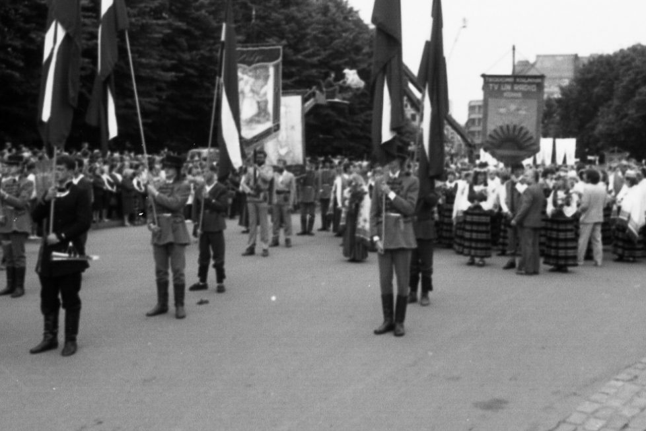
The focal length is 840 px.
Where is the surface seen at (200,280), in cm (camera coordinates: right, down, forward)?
(-182, 97, 1255)

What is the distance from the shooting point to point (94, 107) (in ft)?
46.5

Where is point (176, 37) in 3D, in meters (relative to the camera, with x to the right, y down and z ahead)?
(-7.38, -8.97, 42.05)

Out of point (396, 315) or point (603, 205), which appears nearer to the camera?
point (396, 315)

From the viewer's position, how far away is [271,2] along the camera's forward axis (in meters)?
52.2

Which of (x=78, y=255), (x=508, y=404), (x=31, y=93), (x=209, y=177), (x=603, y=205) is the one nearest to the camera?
(x=508, y=404)

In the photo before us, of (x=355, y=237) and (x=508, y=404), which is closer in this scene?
(x=508, y=404)

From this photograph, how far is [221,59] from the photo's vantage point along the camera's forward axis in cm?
1245

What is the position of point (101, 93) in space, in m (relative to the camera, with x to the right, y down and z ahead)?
(-3.10, -1.71, 11.64)

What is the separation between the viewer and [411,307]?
444 inches

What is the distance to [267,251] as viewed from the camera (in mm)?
17361

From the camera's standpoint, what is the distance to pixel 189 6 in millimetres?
42866

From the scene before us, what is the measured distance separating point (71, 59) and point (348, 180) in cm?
1164

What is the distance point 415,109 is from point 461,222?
21.1 m

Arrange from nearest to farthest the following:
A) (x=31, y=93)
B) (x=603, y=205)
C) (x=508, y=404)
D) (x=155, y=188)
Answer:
(x=508, y=404)
(x=155, y=188)
(x=603, y=205)
(x=31, y=93)

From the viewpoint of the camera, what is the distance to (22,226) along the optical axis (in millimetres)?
12141

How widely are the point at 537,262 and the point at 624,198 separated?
3613 millimetres

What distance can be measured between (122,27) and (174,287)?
433 cm

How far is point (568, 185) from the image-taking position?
1616 cm

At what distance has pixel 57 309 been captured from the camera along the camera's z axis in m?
8.59

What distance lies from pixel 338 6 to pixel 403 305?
182ft

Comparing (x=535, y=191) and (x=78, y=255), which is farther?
(x=535, y=191)

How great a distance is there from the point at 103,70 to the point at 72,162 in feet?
8.16
